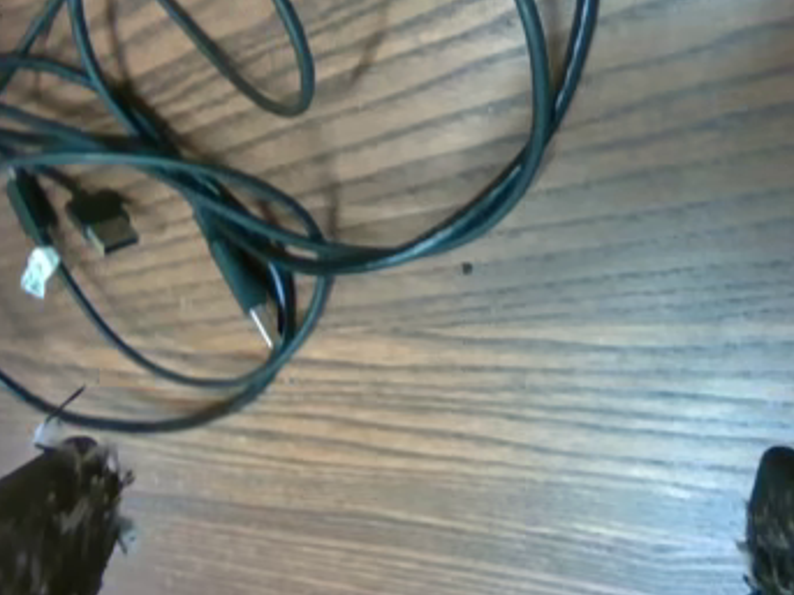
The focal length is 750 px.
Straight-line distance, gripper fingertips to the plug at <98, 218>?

About 203 millimeters from the plug at <98, 218>.

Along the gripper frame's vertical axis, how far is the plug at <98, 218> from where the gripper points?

It's 39 millimeters down in the gripper's frame.

